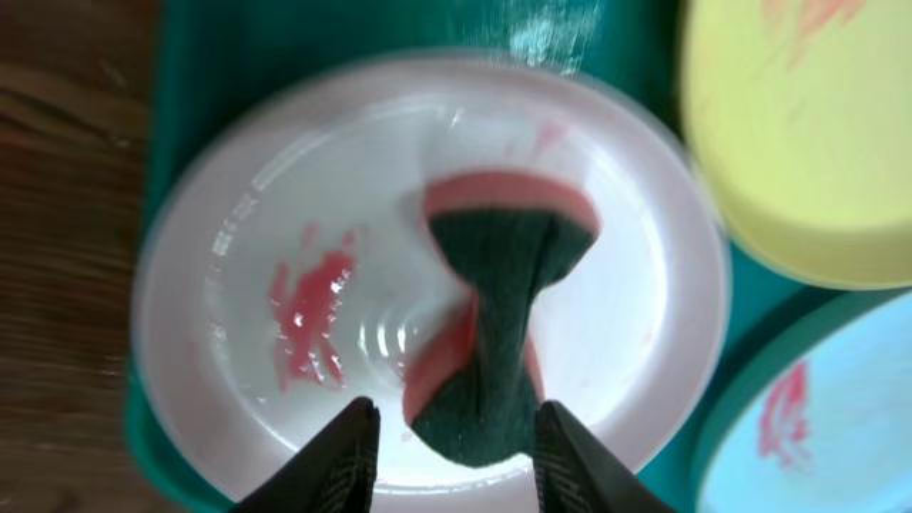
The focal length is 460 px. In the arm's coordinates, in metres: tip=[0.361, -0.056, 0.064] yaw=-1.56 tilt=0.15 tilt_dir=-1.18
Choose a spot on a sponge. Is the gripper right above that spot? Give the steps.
Sponge: pixel (490, 328)
Spot straight below the gripper: (427, 279)
Gap right in the picture ≈ 0.016 m
Gap up in the picture ≈ -0.001 m
Picture right, in the arm's axes = (cos(yaw), sin(yaw)) = (cos(-1.56), sin(-1.56)) = (0.011, -1.000)
Picture up, in the arm's axes = (-sin(yaw), cos(yaw)) = (1.000, 0.011)
Move = gap right × picture right + gap up × picture up = 0.016 × (0.011, -1.000) + (-0.001) × (1.000, 0.011) = (-0.001, -0.016) m
Target = tip + move = (0.361, -0.056) + (-0.001, -0.016) = (0.360, -0.072) m
Length of the move = √((-0.001)² + (-0.016)²) = 0.016 m
Lined up (within 0.02 m)? 0.016 < 0.02, so yes
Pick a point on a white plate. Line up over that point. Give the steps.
White plate: pixel (285, 185)
Spot straight below the gripper: (427, 279)
Gap right in the picture ≈ -0.042 m
Gap up in the picture ≈ 0.034 m
Picture right, in the arm's axes = (cos(yaw), sin(yaw)) = (cos(-1.56), sin(-1.56)) = (0.011, -1.000)
Picture up, in the arm's axes = (-sin(yaw), cos(yaw)) = (1.000, 0.011)
Move = gap right × picture right + gap up × picture up = -0.042 × (0.011, -1.000) + 0.034 × (1.000, 0.011) = (0.034, 0.042) m
Target = tip + move = (0.361, -0.056) + (0.034, 0.042) = (0.395, -0.014) m
Length of the move = √(0.034² + 0.042²) = 0.054 m
Lined up before moving (within 0.02 m)? 0.054 ≥ 0.02, so no
